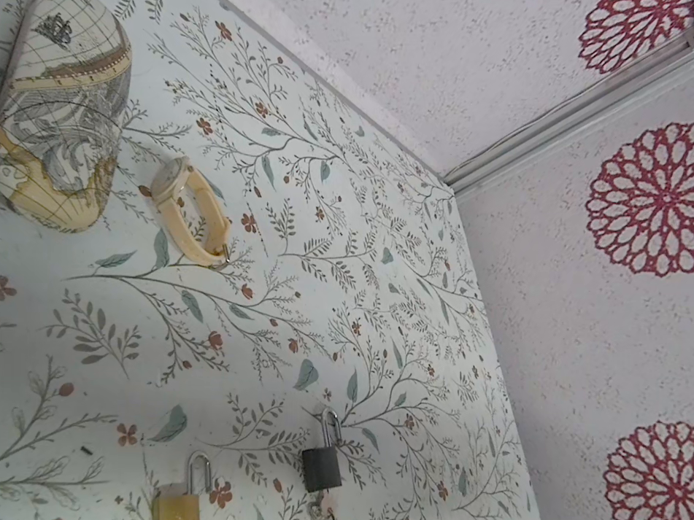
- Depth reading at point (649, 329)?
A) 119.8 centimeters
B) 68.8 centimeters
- B)
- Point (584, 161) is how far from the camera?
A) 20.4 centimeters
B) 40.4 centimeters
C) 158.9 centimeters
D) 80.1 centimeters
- D)
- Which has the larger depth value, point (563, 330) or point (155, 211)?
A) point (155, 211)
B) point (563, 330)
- B)
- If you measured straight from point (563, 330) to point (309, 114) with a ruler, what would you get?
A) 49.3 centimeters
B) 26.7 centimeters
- A)
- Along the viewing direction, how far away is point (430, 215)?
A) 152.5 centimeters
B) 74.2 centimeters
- B)
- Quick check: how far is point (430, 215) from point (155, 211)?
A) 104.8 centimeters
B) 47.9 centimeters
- B)
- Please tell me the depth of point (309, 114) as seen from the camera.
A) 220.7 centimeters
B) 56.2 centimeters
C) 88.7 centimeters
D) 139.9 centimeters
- B)
